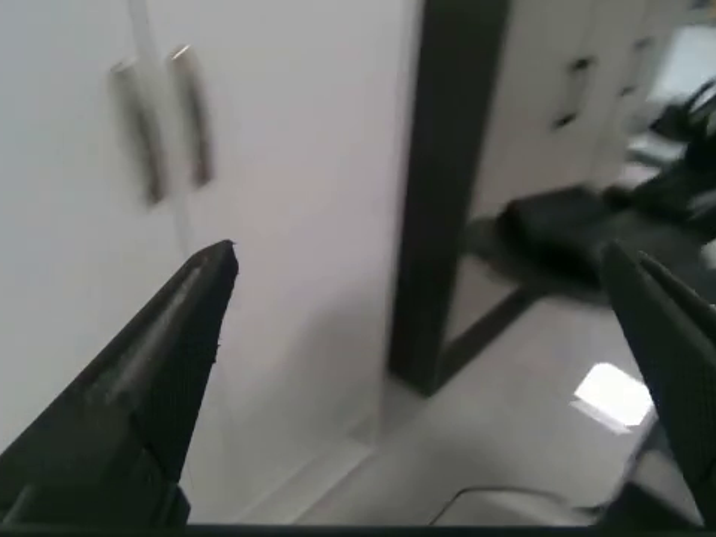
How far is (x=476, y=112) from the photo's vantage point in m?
0.675

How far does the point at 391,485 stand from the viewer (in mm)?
800

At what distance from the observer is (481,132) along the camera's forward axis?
683 mm

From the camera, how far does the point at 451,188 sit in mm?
764

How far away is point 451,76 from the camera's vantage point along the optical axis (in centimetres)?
66.6

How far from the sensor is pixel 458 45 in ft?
2.090

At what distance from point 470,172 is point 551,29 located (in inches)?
8.45

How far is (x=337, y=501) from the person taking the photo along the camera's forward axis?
765 mm

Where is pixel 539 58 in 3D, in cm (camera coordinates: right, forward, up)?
(24.9, 65.7, 28.7)

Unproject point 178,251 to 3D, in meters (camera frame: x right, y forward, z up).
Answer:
(-0.157, 0.435, 0.015)

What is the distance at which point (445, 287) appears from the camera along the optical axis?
0.870 m

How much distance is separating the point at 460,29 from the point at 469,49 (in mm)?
28

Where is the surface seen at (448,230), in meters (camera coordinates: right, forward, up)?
(0.151, 0.810, 0.063)

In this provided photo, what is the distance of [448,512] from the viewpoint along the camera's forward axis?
0.743 m

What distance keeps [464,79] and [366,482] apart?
25.15 inches
